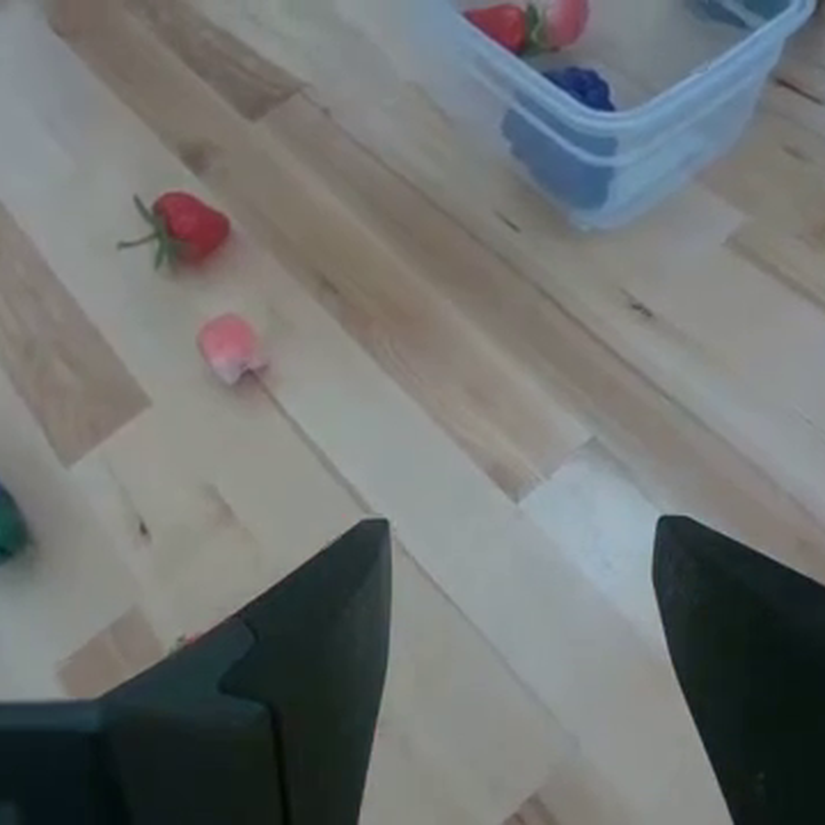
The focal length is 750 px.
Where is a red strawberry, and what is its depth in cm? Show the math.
Location: (189, 225)
Endpoints: (140, 213), (213, 250)
Apparent span = √((213 - 140)² + (250 - 213)²) = 82 px
True span ≈ 3.8 cm
Depth = focal length × true span / apparent span = 750 × 3.8 / 82 = 34.8 cm
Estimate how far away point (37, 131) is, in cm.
42.6
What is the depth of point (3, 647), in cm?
29.3
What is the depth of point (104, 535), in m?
0.31
